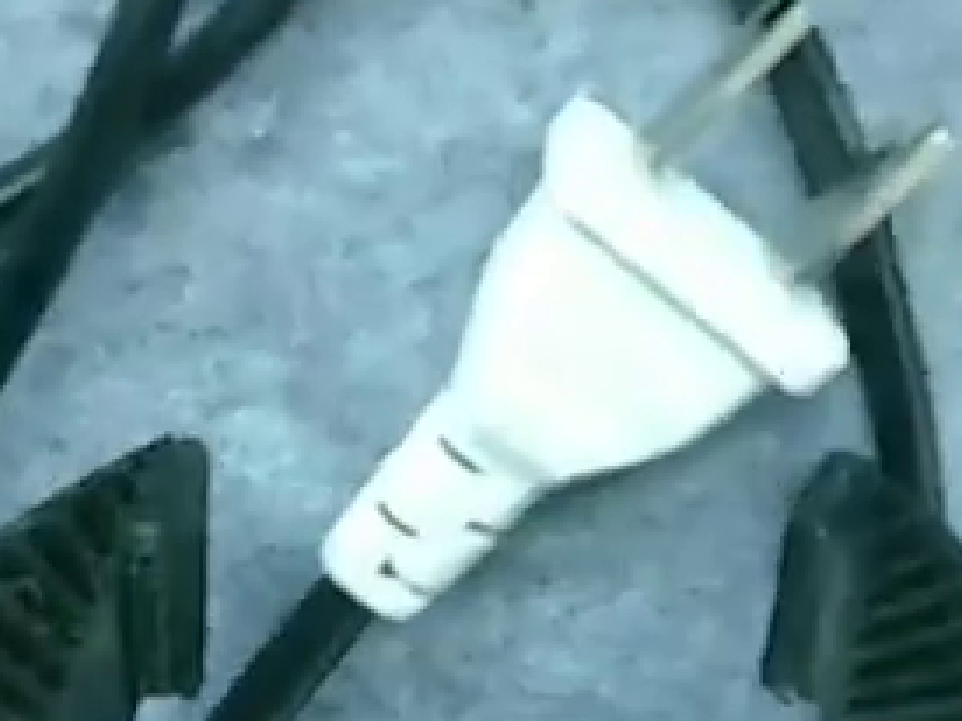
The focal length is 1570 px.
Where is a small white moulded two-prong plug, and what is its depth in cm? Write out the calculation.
Position in the image: (645, 302)
Endpoints: (491, 255), (752, 397)
Size in the image = sqrt((752 - 491)^2 + (397 - 255)^2) = 297 px
True size ≈ 2.3 cm
Distance = focal length * true size / size in the image = 1570 * 2.3 / 297 = 12.2 cm
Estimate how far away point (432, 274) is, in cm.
13.5
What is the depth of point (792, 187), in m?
0.128
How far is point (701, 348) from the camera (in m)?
0.121
